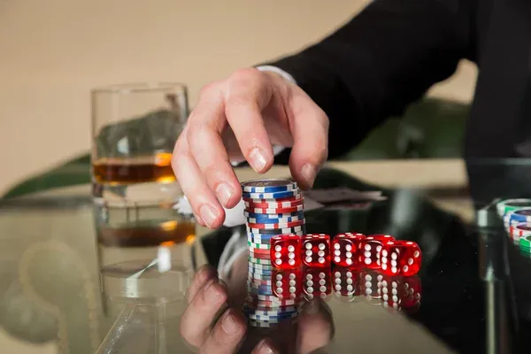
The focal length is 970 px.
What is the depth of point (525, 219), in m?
0.67
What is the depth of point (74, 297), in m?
0.58
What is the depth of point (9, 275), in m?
0.63
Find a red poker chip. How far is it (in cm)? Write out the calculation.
Position in the image: (277, 225)
Edge pixels: (249, 227), (303, 223)
Apparent size = sqrt((303 - 249)**2 + (227 - 223)**2) = 54 px
Physical size ~ 3.8 cm
Depth = focal length * physical size / apparent size = 970 * 3.8 / 54 = 68.3 cm
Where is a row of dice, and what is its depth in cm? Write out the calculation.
Position in the image: (346, 252)
Edge pixels: (272, 249), (420, 256)
Apparent size = sqrt((420 - 272)**2 + (256 - 249)**2) = 148 px
Physical size ~ 9.4 cm
Depth = focal length * physical size / apparent size = 970 * 9.4 / 148 = 61.6 cm
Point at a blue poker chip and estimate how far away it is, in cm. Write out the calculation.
Position in the image: (273, 195)
Edge pixels: (242, 196), (300, 194)
Apparent size = sqrt((300 - 242)**2 + (196 - 194)**2) = 58 px
Physical size ~ 4.0 cm
Depth = focal length * physical size / apparent size = 970 * 4.0 / 58 = 66.9 cm
